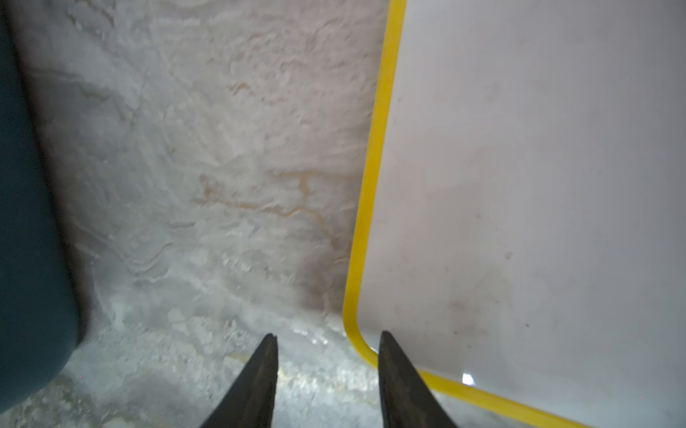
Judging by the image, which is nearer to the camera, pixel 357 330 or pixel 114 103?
pixel 357 330

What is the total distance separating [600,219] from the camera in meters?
0.078

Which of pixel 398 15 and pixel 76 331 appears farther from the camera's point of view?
pixel 76 331

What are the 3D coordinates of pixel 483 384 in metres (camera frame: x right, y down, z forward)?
(0.060, 0.063, 0.093)

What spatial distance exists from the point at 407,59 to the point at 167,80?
0.117 m

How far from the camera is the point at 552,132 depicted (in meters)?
0.080

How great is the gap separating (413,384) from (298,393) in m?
0.073

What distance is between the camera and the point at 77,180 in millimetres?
145

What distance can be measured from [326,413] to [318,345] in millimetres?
31

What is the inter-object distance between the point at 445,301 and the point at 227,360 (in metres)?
0.113

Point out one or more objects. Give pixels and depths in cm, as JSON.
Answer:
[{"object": "yellow-edged whiteboard", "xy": [538, 184], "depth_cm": 8.2}]

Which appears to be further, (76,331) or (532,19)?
(76,331)

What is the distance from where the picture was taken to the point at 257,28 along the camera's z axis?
0.108 metres

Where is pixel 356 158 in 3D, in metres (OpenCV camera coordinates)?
(0.011, -0.020, 0.100)

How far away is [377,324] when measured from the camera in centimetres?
10.2

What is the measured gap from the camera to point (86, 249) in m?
0.149

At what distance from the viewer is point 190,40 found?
117 millimetres

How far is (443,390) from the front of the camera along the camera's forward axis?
0.095 metres
